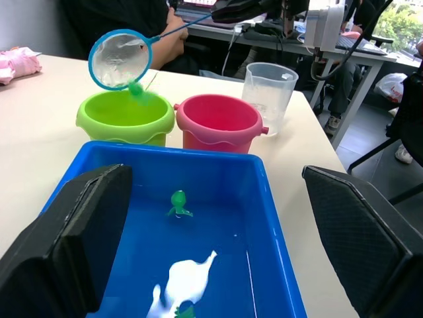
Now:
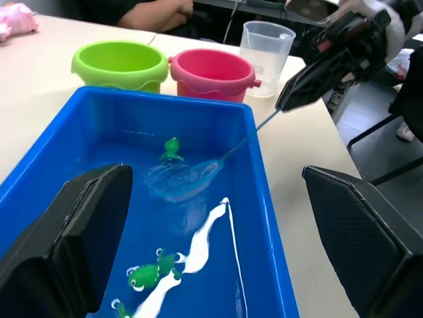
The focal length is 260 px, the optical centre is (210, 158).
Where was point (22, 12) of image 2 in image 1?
[27, 55]
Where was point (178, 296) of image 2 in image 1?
out of view
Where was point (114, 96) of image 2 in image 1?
[120, 151]
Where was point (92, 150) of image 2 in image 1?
hidden
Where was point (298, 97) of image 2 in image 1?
moved
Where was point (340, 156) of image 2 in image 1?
hidden
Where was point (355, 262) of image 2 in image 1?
on the gripper
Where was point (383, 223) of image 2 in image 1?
on the gripper
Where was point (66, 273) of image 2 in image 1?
on the gripper
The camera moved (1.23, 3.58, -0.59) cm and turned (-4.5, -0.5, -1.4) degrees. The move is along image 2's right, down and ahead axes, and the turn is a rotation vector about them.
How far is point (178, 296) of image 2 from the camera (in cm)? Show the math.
Same point in image 1: out of view, so can't triangulate
Depth by eye ≈ 19.3 cm
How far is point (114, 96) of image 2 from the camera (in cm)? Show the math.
Same point in image 1: (120, 151)
Lens distortion: small
Corrected for the turn = (120, 151) rotated by (4.5, 0.5, 1.4) degrees = (122, 128)
Disparity in y = 128 - 96 = 32 px
Pixels from centre = 128 - 158 = -30 px
Depth = (focal length · move down - pixels from centre · move ahead) / disparity = (260 · 3.58 - (-30) · (-0.59)) / 32 = (930.8 - 17.7) / 32 = 913.1 / 32 = 28.5 cm
